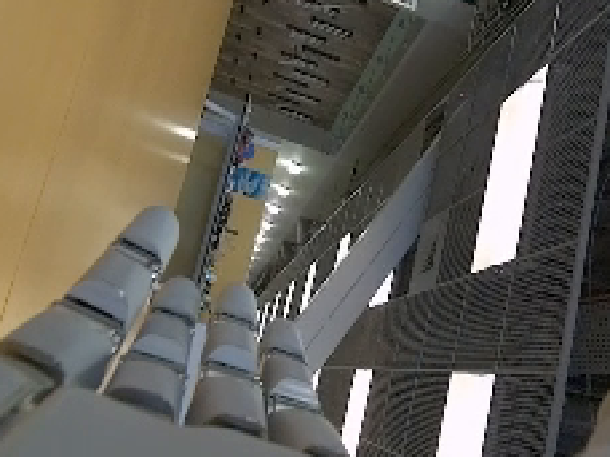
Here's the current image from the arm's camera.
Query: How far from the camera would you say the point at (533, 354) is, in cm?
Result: ~278.2 cm
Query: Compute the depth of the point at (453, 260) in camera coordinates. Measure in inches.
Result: ~151.2 in
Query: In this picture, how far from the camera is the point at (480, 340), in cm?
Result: ~325.4 cm
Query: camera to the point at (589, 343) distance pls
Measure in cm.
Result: ~260.2 cm
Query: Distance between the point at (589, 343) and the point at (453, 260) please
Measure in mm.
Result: ~1311 mm
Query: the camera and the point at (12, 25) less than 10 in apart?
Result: no
